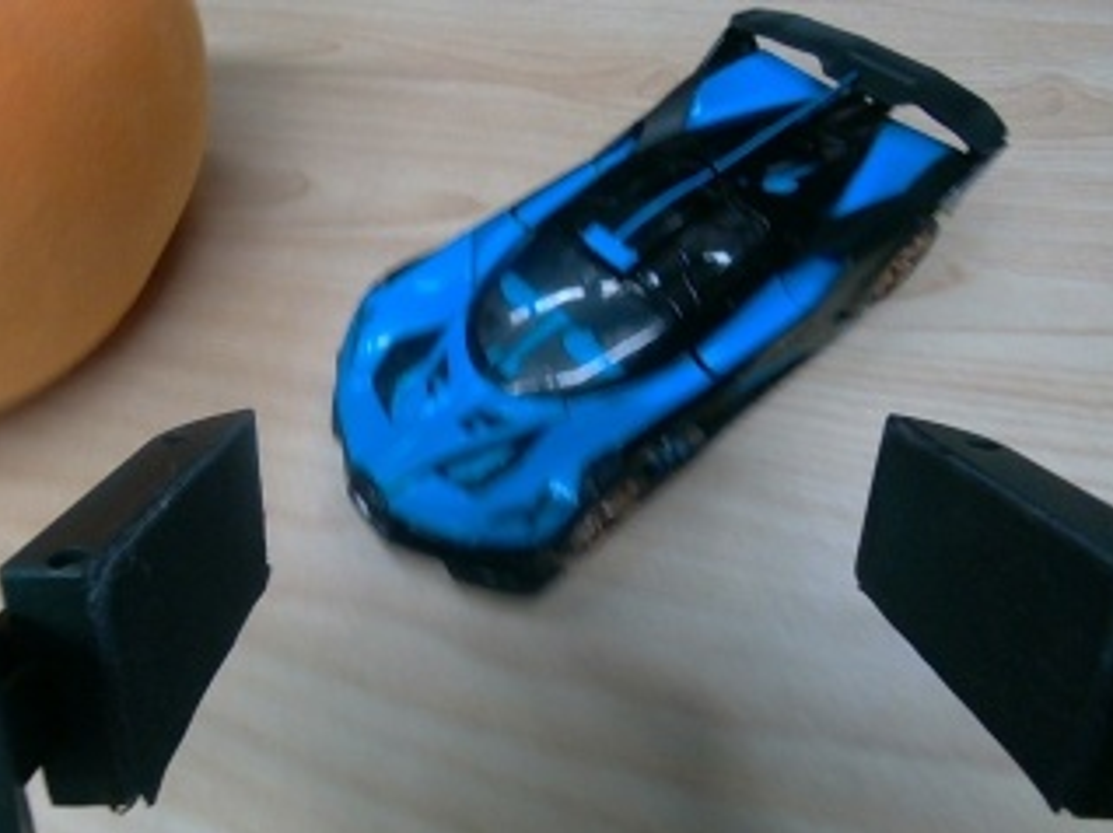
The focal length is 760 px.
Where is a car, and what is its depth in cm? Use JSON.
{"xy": [565, 344], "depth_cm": 14.0}
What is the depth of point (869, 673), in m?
0.132
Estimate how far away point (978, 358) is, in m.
0.163
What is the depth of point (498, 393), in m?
0.138
